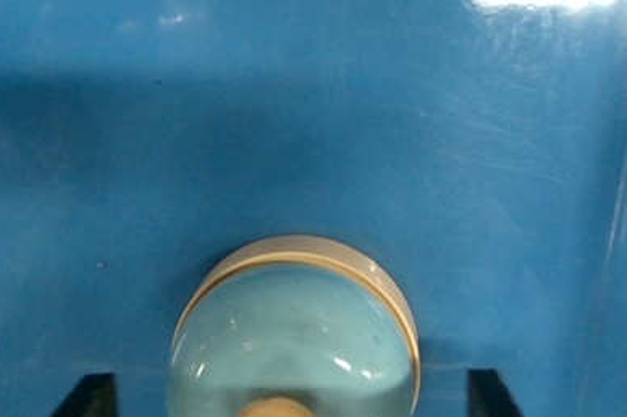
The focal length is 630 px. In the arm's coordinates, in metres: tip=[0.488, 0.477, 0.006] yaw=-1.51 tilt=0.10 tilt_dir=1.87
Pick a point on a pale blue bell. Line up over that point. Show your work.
Pale blue bell: at (293, 374)
Spot straight below the gripper: (292, 385)
Offset right in the picture ≈ 0.005 m
Offset up in the picture ≈ 0.019 m
Picture right, in the arm's axes = (cos(yaw), sin(yaw)) = (cos(-1.51), sin(-1.51)) = (0.061, -0.998)
Picture up, in the arm's axes = (-sin(yaw), cos(yaw)) = (0.998, 0.061)
Move = offset right · picture right + offset up · picture up = 0.005 · (0.061, -0.998) + 0.019 · (0.998, 0.061) = (0.019, -0.004) m
New position = tip + move = (0.488, 0.477) + (0.019, -0.004) = (0.507, 0.473) m
Length of the move = √(0.019² + (-0.004)²) = 0.019 m
Lined up before the move (within 0.02 m)? 0.019 < 0.02, so yes
